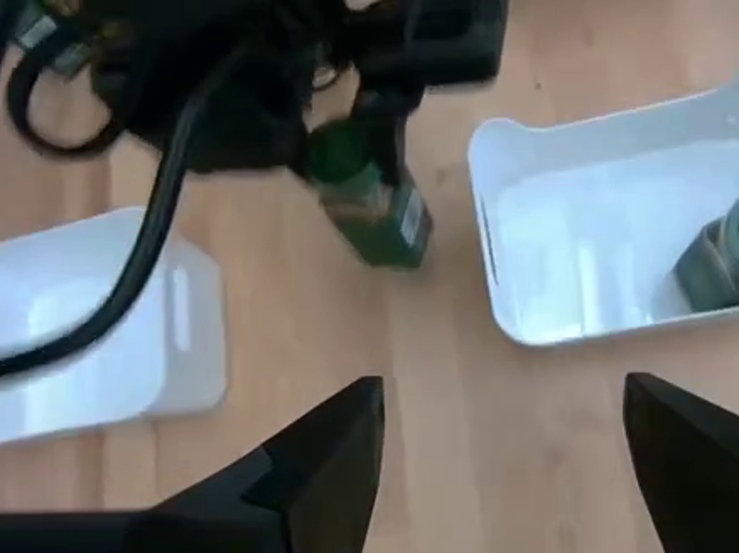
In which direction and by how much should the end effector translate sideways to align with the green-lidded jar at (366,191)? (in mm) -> left: 55 mm
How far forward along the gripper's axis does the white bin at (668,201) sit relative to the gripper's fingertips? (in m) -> approximately 0.274 m
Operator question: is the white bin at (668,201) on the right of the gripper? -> yes
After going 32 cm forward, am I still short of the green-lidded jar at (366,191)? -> no
